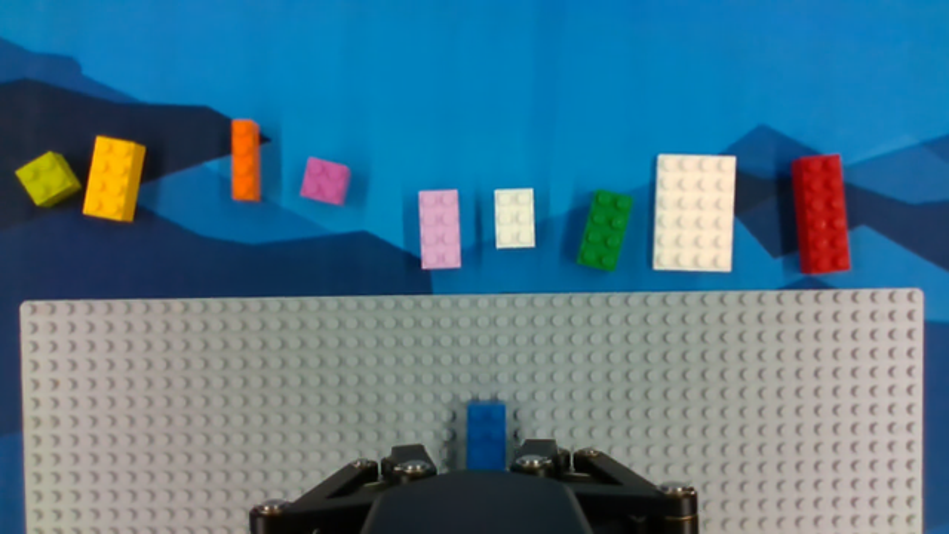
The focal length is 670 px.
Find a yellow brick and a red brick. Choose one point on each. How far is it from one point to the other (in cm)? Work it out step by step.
Yellow brick: at (114, 177), depth ≈ 27.7 cm
Red brick: at (819, 212), depth ≈ 27.9 cm
Difference across the image ≈ 29.2 cm
Depth difference = 27.9 - 27.7 = 0.2 cm
Straight-line distance = √(difference across the image² + depth difference²) = √(29.2² + 0.2²) = 29.2 cm
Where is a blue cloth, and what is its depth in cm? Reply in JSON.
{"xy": [444, 89], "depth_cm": 28.6}
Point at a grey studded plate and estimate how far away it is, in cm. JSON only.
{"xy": [771, 401], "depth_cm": 28.9}
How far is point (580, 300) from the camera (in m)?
0.286
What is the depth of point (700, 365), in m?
0.288
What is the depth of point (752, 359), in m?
0.288
